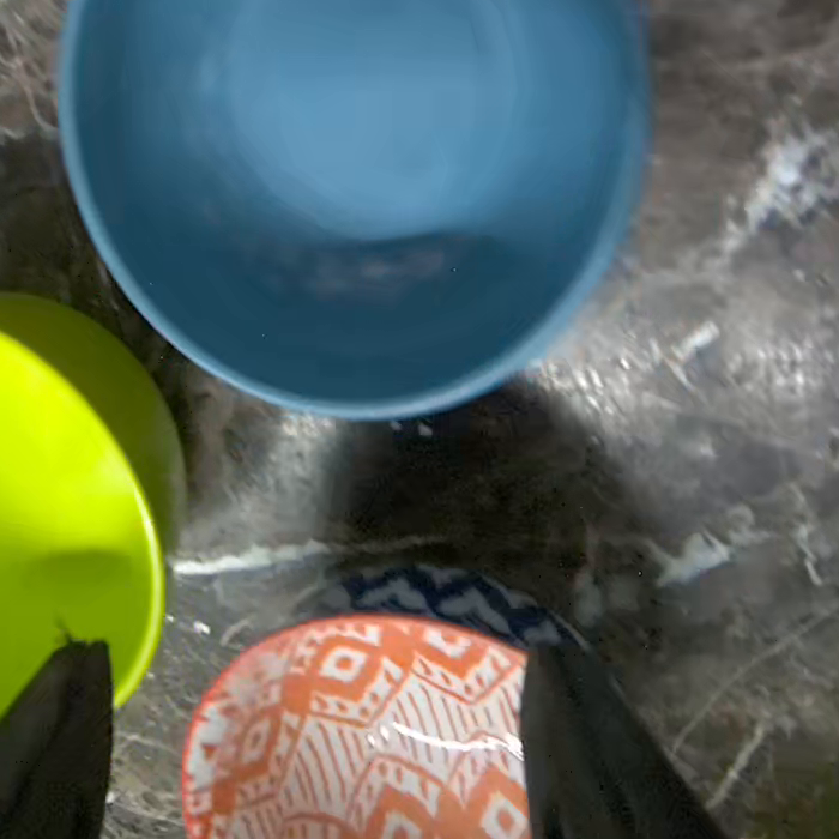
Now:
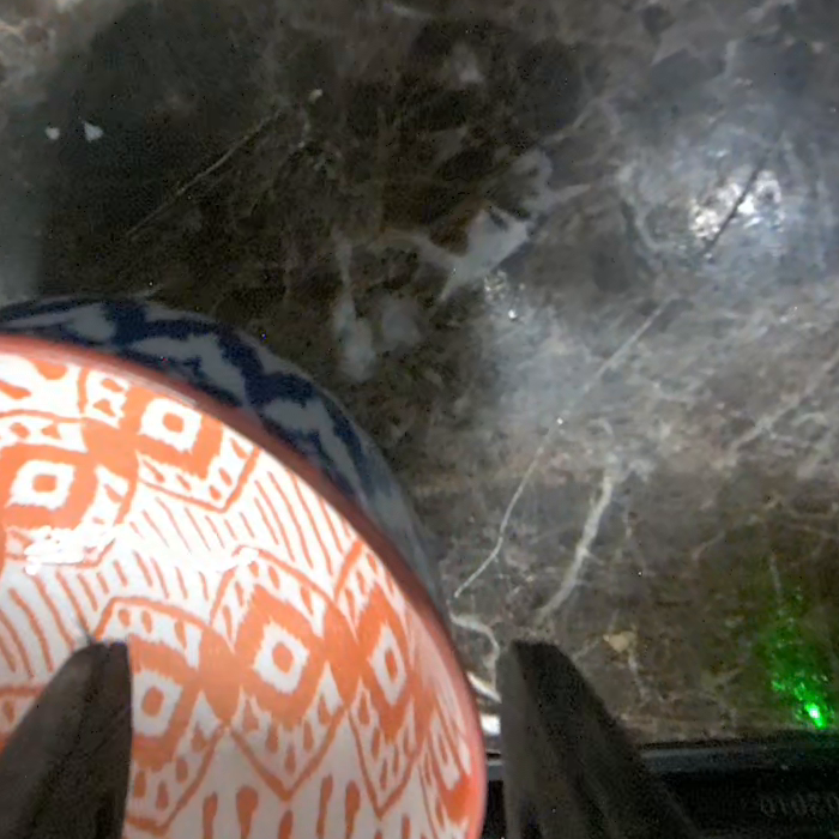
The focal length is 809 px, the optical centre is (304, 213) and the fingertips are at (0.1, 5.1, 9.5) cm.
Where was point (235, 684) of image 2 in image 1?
[465, 835]
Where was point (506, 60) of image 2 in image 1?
[731, 448]
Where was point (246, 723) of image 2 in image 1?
out of view
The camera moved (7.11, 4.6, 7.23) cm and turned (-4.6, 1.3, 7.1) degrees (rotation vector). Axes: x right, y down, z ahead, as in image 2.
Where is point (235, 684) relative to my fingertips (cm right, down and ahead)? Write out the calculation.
Same point in image 1: (465, 835)
Lens distortion: small
Corrected for the turn = (465, 835) rotated by (4.6, -1.3, -7.1) degrees = (505, 713)
Parallax in x = 505 - 235 = 270 px
Pixels from centre = 505 - 304 = 201 px
Depth = (focal length * move right - pixels from centre * move ahead) / parallax = (809 * 7.11 - 201 * 7.23) / 270 = (5751.99 - 1453.23) / 270 = 4298.76 / 270 = 15.9 cm
Right of the camera ≈ -1.3 cm
Down from the camera ≈ 8.6 cm
Offset = (right, down, depth) - fingertips = (-1.3, 8.6, 15.9) - (0.1, 5.1, 9.5) = (-1.4, 3.5, 6.4) cm
Between the fingers? no
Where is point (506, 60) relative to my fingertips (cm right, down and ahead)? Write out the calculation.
Same point in image 1: (731, 448)
Lens distortion: small, but non-square pixels can throw off triangulation
Depth ≈ 12.7 cm
Right of the camera ≈ 3.2 cm
Down from the camera ≈ -2.2 cm
Offset = (right, down, depth) - fingertips = (3.2, -2.2, 12.7) - (0.1, 5.1, 9.5) = (3.1, -7.3, 3.2) cm
Between the fingers? no
